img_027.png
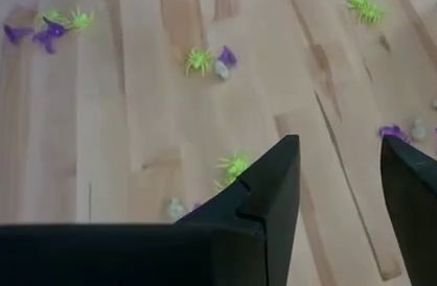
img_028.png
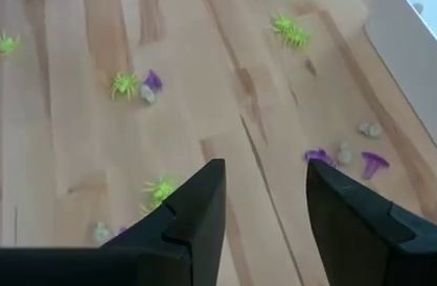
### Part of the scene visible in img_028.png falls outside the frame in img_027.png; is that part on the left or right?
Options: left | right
right

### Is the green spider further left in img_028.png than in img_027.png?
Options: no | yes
yes

